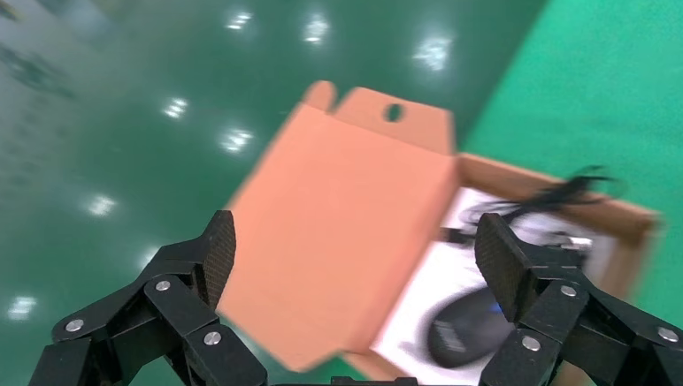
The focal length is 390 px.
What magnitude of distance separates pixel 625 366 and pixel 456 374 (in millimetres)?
294

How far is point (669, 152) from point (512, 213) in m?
0.15

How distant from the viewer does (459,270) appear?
40.5cm

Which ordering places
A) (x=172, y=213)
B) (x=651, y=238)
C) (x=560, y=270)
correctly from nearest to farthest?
(x=560, y=270) → (x=651, y=238) → (x=172, y=213)

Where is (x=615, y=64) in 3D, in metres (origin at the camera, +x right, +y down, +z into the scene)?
(0.295, -0.139, 0.420)

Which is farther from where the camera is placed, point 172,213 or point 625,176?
point 172,213

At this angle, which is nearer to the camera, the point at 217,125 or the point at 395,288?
the point at 395,288

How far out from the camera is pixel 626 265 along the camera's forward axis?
33.4 cm

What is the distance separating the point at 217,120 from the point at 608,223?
600 mm

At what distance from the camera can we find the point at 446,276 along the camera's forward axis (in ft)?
1.34

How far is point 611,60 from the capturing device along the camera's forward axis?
42.4 centimetres

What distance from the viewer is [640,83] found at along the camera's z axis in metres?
0.40

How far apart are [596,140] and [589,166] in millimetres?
31

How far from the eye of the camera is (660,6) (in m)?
0.42

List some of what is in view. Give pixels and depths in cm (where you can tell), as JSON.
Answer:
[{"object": "lid", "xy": [339, 232]}, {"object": "mouse", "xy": [462, 330], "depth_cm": 37.1}]

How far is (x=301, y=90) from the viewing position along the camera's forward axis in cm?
63.5

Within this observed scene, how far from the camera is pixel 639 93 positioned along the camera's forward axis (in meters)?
0.39

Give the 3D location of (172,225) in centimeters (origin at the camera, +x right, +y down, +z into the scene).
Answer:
(-27.5, 5.3, 61.6)
